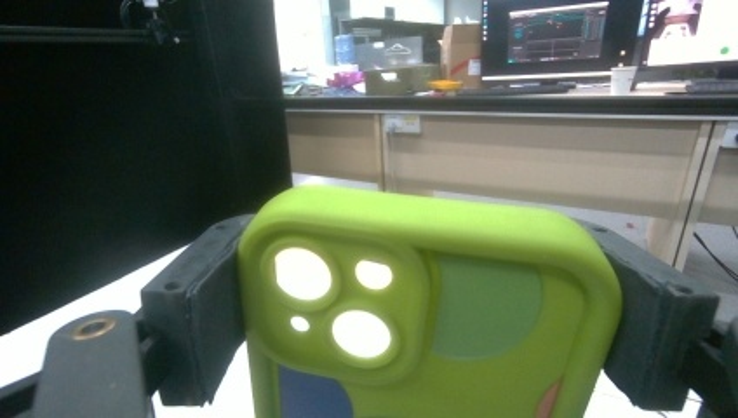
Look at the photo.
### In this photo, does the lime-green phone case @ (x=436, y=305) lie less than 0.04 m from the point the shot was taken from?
No

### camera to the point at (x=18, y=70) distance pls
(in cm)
Approximately 95.4 cm.

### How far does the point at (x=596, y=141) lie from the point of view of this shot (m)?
1.381 m or so.

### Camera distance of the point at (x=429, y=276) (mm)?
Approximately 76 mm.

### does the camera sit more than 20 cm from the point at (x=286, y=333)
No

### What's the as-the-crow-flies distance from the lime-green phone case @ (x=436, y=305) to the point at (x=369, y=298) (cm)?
Roughly 1.4 cm in a straight line.

